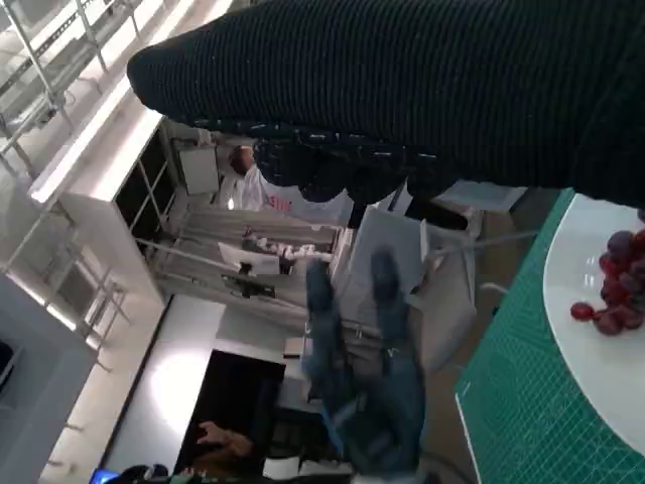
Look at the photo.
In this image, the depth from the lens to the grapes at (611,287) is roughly 27.8 centimetres.
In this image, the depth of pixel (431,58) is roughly 6.2 centimetres.
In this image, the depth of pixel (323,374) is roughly 25.4 centimetres.
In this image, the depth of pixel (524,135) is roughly 6.0 centimetres.
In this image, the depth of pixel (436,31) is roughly 6.1 centimetres.
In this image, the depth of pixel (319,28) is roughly 6.7 centimetres.
